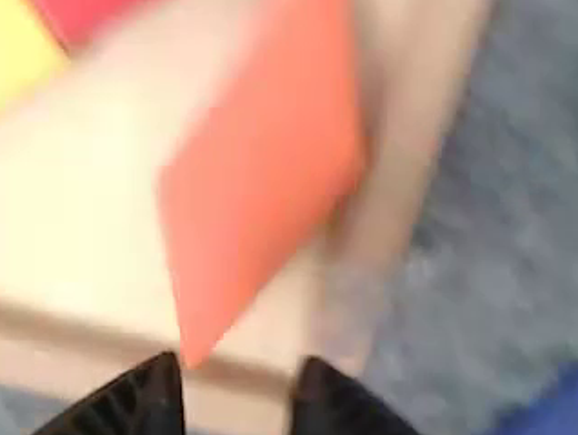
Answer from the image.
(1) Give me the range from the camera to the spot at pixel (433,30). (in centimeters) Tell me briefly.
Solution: About 13.9 cm from the camera.
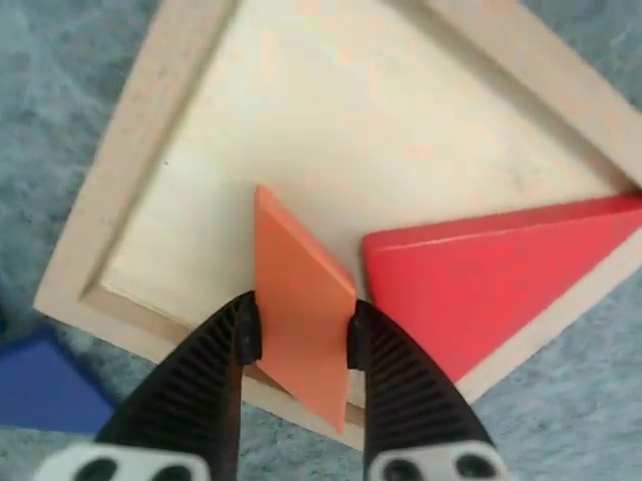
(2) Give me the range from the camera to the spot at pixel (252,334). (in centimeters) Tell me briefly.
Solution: About 11.1 cm from the camera.
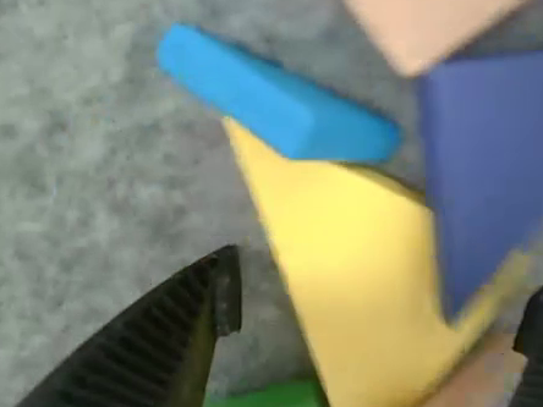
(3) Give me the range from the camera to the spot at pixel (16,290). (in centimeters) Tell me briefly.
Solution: About 12.4 cm from the camera.
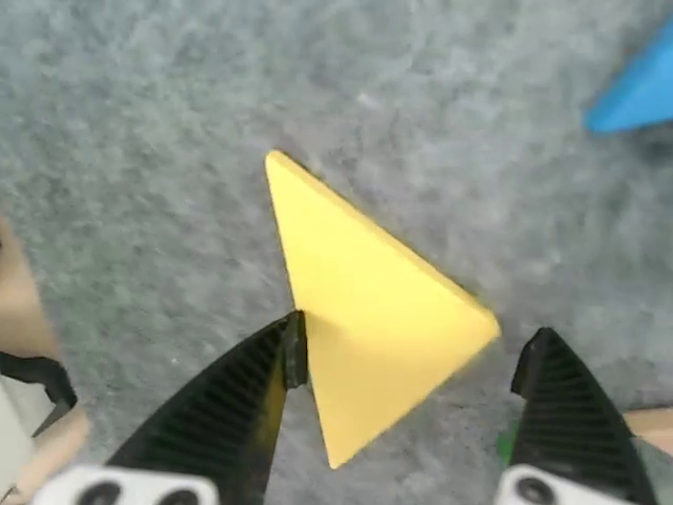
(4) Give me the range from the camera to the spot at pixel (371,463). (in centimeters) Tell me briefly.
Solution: About 15.3 cm from the camera.
